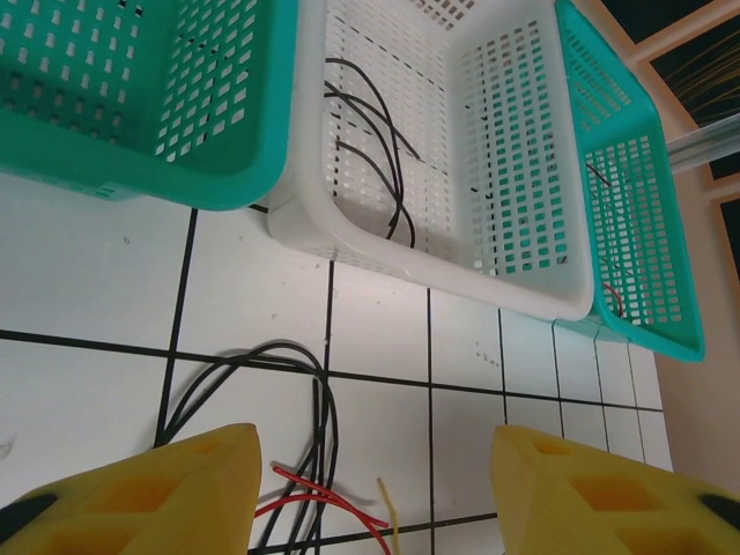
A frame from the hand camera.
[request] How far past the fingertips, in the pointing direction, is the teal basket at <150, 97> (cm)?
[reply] 21.0 centimetres
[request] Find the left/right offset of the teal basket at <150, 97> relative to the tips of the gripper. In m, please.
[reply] left: 0.127 metres
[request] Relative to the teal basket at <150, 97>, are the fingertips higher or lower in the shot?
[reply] lower
